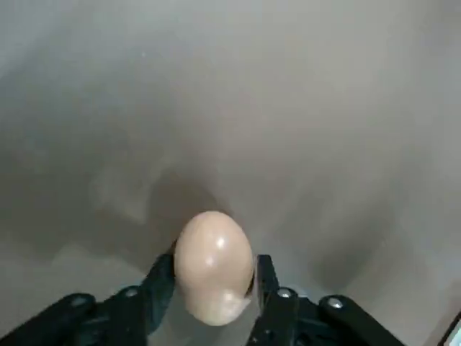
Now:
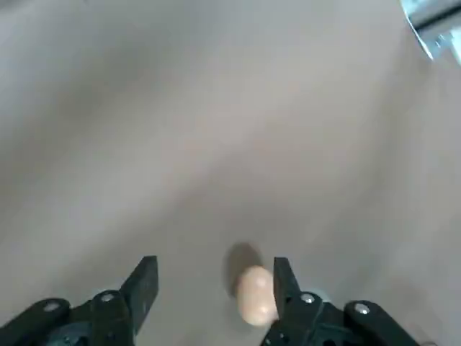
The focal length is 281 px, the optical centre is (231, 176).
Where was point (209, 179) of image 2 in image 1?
[152, 25]
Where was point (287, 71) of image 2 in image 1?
out of view
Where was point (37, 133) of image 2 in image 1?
out of view
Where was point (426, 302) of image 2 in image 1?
out of view
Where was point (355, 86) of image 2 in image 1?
out of view
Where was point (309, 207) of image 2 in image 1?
[327, 96]
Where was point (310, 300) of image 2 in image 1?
on the gripper
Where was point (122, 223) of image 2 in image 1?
out of view
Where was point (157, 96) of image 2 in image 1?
out of view
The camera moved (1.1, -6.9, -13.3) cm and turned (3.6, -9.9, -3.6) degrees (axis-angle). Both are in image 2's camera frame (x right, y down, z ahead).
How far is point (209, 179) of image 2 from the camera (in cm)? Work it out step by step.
Same point in image 1: (152, 25)
Lens distortion: small
With the camera's turn undone = (152, 25) rotated by (-3.6, 9.9, 3.6) degrees = (212, 48)
Parallax in y = 48 - 179 = -131 px
Pixels from centre = 48 - 176 = -128 px
Depth = (focal length * move down - pixels from centre * move ahead) / parallax = (281 * (-6.9) - (-128) * (-13.3)) / (-131) = (-1938.9 - 1702.4) / (-131) = -3641.3 / (-131) = 27.8 cm
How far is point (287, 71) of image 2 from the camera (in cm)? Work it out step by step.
Same point in image 1: out of view, so can't triangulate
Depth: about 28.7 cm
